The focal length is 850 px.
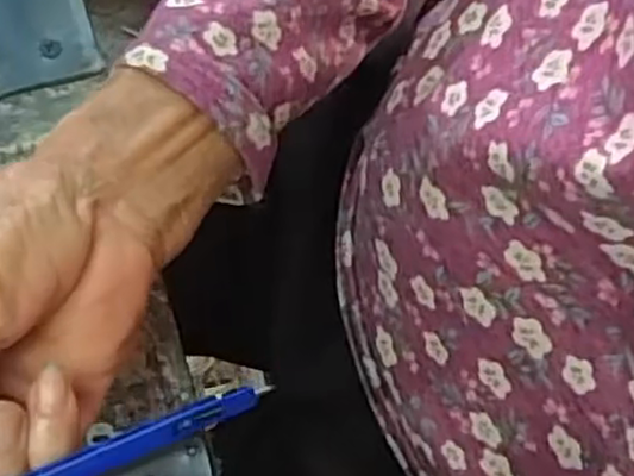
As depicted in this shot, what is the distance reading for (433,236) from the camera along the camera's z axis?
0.932 ft

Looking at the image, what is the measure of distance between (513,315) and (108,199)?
0.133 m

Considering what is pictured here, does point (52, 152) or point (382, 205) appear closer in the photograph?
point (52, 152)

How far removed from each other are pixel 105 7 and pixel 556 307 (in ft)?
3.145

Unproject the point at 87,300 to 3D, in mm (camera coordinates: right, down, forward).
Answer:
(-60, 16, 216)

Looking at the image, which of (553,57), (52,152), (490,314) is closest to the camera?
(52,152)

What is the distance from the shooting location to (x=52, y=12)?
319 mm

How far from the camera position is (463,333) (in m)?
0.293

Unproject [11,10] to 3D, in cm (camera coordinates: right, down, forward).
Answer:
(-11.8, -8.8, 31.9)

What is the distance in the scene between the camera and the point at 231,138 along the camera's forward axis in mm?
261

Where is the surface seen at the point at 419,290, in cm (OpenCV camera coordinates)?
(3.3, 1.8, 29.8)

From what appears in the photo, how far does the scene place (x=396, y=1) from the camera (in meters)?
0.310

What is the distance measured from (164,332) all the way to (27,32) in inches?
5.05

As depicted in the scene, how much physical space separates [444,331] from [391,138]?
6.8cm

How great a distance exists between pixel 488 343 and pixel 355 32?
0.376 ft

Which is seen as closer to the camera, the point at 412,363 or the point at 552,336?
the point at 552,336

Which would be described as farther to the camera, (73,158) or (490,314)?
(490,314)

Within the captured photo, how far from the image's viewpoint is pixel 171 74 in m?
0.249

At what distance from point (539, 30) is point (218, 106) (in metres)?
0.095

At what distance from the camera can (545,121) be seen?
0.240m

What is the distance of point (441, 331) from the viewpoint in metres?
0.298

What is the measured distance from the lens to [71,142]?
0.742 ft

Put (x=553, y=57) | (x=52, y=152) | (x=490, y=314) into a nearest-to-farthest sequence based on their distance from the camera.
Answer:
(x=52, y=152)
(x=553, y=57)
(x=490, y=314)
